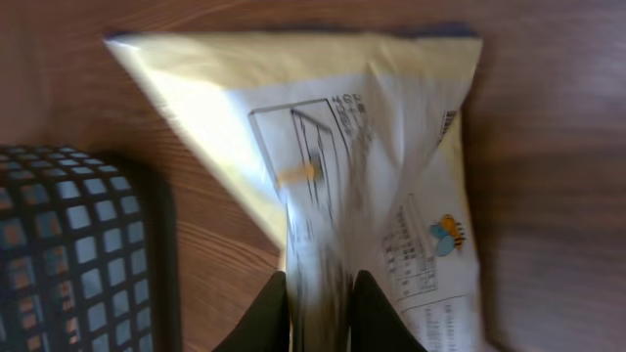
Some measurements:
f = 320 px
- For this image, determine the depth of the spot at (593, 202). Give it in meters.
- 0.154 meters, roughly.
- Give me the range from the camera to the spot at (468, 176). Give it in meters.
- That's 0.184 meters.
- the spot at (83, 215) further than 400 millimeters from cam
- No
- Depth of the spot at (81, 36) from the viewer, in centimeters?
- Roughly 42.2 centimeters from the viewpoint.
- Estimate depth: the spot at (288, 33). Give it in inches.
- It's about 9.3 inches away.
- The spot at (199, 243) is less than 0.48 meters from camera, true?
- Yes
